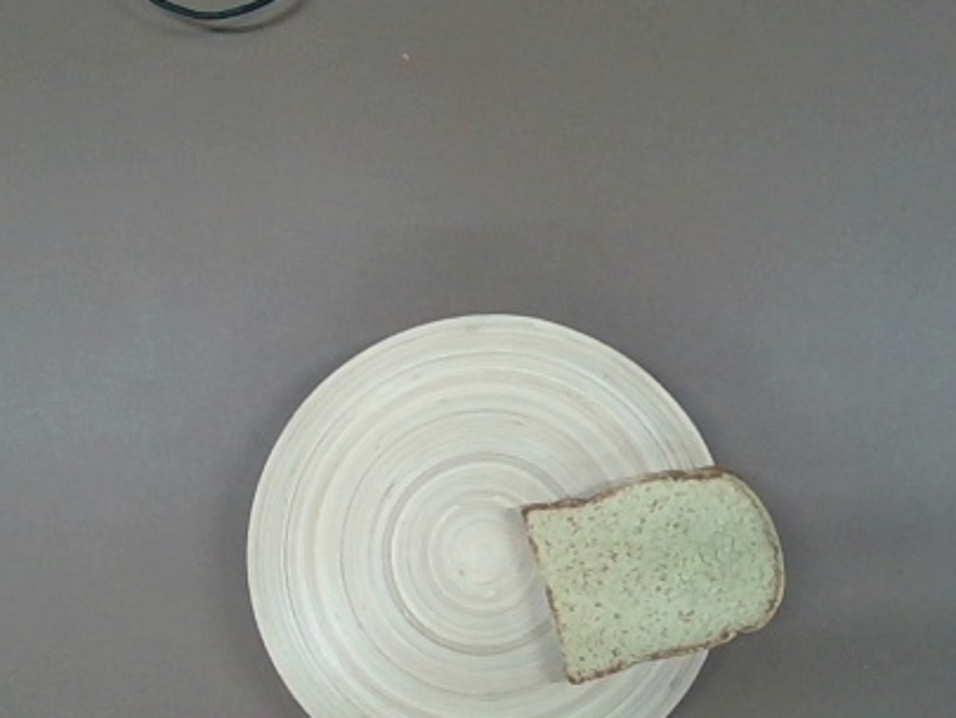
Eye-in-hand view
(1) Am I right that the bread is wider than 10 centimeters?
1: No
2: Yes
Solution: 2
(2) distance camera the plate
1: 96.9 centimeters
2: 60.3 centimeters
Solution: 2
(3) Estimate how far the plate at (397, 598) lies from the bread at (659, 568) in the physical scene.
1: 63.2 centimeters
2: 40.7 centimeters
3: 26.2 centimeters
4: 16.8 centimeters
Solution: 4
